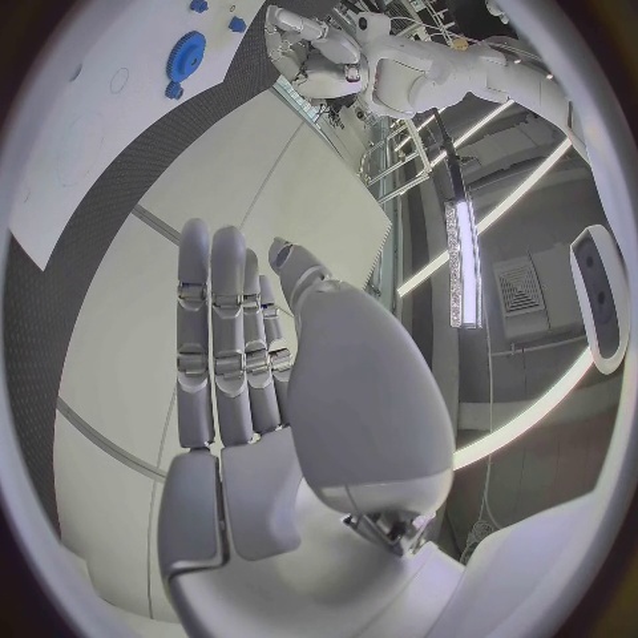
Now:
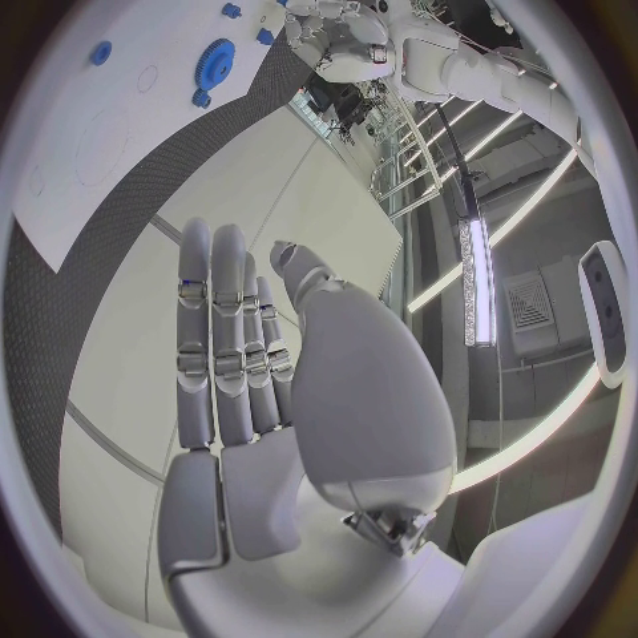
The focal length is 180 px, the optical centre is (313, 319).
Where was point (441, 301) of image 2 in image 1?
[431, 285]
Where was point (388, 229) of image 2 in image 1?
[377, 214]
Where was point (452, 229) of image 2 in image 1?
[442, 213]
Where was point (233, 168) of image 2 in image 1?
[217, 155]
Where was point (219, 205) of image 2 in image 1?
[205, 193]
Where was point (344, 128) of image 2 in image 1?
[334, 111]
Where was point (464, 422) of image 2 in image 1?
[455, 404]
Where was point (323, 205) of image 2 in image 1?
[310, 189]
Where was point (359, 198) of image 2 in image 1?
[346, 182]
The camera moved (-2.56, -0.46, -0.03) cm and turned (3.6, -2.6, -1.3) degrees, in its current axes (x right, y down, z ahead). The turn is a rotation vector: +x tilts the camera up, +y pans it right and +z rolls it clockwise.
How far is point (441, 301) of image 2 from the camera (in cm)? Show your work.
Same point in image 1: (431, 285)
Lens distortion: too large to triangulate
Depth ≈ 221.4 cm
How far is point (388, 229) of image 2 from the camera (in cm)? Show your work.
Same point in image 1: (377, 214)
Lens distortion: too large to triangulate
Depth ≈ 131.4 cm
